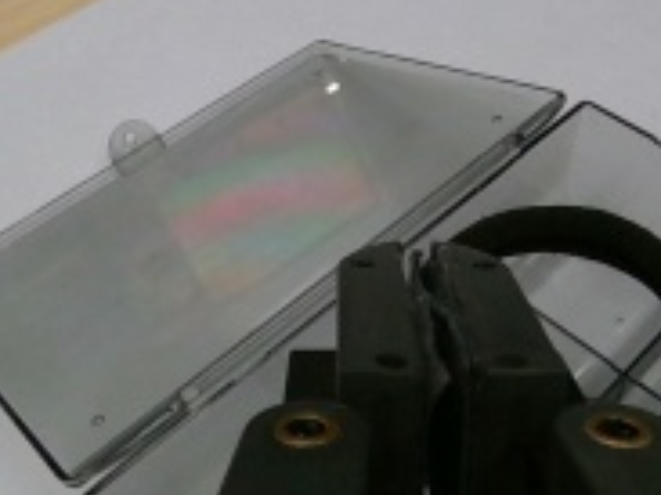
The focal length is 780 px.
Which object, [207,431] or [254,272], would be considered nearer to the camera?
[207,431]

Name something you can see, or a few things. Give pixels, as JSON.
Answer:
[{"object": "black ring", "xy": [605, 294]}]

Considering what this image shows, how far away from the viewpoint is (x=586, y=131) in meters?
0.243

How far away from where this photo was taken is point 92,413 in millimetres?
227

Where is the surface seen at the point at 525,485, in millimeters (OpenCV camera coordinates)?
(21, 25, 81)

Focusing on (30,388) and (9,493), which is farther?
(30,388)

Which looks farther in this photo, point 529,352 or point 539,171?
point 539,171

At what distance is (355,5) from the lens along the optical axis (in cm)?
35.6

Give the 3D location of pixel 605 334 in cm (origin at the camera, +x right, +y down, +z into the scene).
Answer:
(8.4, 2.7, 23.6)

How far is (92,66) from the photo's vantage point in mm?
334

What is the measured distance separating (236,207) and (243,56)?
87 mm

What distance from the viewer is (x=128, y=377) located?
0.768 feet

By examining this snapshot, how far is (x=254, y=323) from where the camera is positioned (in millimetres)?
245

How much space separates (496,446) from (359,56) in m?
0.271

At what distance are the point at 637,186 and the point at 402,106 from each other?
103mm

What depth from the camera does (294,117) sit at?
1.008ft

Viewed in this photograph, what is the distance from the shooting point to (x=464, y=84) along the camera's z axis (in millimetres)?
316

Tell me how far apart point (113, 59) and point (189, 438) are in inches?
8.12
